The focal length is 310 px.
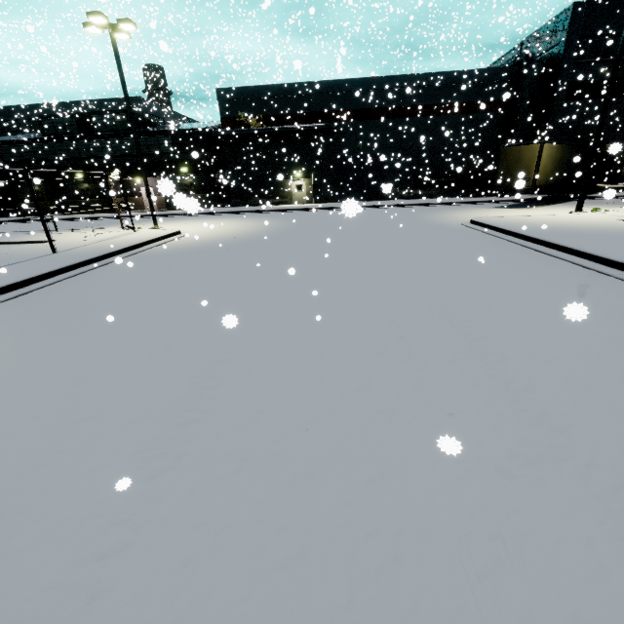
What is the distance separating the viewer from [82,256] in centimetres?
1120

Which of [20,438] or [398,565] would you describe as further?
[20,438]

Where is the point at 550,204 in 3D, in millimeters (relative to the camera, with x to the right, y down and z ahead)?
(18230, -8239, 23859)

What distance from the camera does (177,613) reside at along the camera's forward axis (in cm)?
187

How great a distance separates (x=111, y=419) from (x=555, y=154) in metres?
28.3

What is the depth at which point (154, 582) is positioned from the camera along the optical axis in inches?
79.7

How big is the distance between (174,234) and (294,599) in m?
17.2

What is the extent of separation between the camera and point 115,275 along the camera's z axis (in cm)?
959

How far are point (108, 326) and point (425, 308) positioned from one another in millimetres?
6088

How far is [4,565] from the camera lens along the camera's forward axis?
84.7 inches

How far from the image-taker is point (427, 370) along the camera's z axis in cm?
409

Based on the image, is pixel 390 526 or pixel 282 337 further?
pixel 282 337

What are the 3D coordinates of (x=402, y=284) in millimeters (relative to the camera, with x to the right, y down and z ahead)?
(2172, -669, 7516)

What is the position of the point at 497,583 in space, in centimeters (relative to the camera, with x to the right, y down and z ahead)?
(116, 169, 195)

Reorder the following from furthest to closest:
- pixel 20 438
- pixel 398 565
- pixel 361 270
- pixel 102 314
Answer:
pixel 361 270, pixel 102 314, pixel 20 438, pixel 398 565

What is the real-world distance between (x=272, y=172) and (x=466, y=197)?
20.5 meters

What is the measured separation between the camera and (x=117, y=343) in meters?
5.25

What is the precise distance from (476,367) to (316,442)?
8.03 feet

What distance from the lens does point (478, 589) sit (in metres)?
1.91

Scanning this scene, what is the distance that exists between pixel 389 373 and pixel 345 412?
958mm

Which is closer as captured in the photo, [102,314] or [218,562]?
[218,562]

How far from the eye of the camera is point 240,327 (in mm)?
5629

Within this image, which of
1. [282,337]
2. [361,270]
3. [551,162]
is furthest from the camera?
[551,162]
